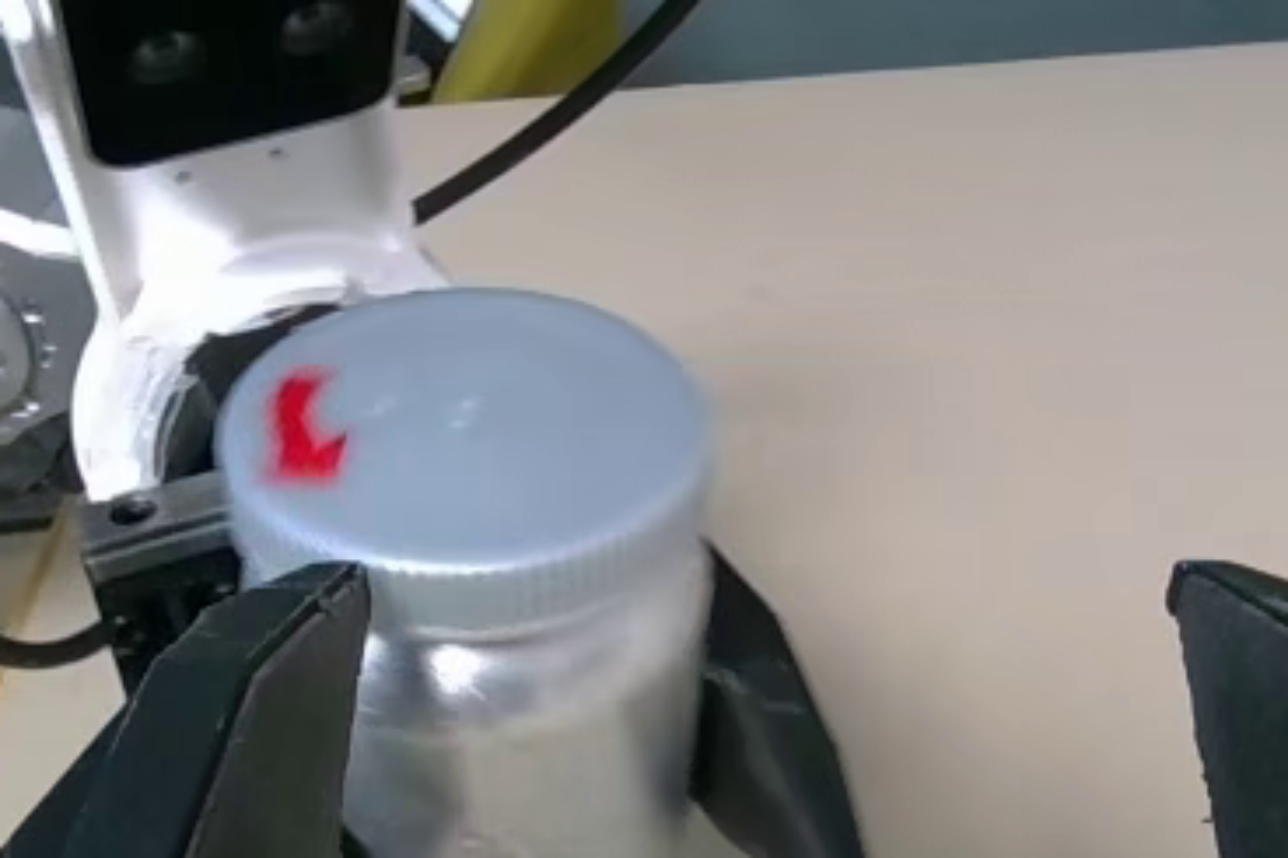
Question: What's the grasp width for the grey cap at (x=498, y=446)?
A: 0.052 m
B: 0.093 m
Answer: A

